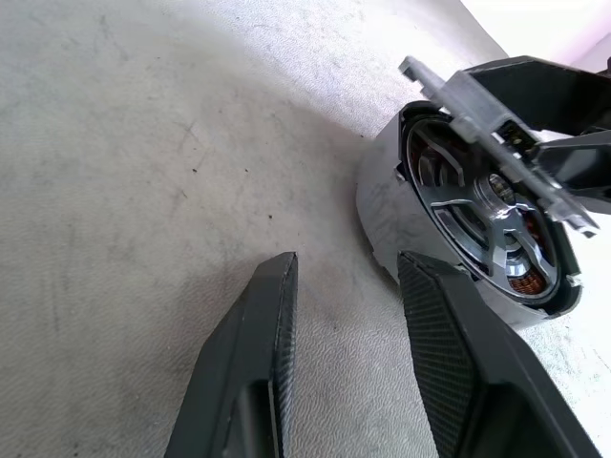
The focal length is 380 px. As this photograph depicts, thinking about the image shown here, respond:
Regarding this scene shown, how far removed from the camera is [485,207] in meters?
0.112

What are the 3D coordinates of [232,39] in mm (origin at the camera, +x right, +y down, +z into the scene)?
(-27, -72, 140)

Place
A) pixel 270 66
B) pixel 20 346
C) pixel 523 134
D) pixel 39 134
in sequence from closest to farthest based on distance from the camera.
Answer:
pixel 20 346
pixel 39 134
pixel 523 134
pixel 270 66

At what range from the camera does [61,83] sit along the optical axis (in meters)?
0.091

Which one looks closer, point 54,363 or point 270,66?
point 54,363

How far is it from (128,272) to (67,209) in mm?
19

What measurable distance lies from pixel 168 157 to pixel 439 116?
0.088 metres

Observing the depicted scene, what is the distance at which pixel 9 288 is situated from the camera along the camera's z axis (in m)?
0.065

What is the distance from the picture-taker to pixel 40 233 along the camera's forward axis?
7.2 cm

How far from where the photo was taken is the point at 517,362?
6.2 cm

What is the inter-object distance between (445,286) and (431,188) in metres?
0.036

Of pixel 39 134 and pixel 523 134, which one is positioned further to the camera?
pixel 523 134

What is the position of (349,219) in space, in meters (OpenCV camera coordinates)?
(0.014, -0.004, 0.117)

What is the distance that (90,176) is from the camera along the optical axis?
83 mm

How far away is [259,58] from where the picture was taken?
0.143 meters

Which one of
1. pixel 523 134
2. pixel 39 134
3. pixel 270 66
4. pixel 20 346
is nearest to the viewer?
pixel 20 346

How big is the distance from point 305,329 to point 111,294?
1.60 inches

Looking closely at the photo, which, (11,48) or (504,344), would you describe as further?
(11,48)

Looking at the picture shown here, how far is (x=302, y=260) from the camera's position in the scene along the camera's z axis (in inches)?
3.88

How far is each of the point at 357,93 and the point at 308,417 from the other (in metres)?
0.142

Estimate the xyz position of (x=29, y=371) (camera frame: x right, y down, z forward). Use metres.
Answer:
(-0.045, 0.023, 0.060)

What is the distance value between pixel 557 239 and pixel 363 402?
8.9cm

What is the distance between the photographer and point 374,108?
0.173 m
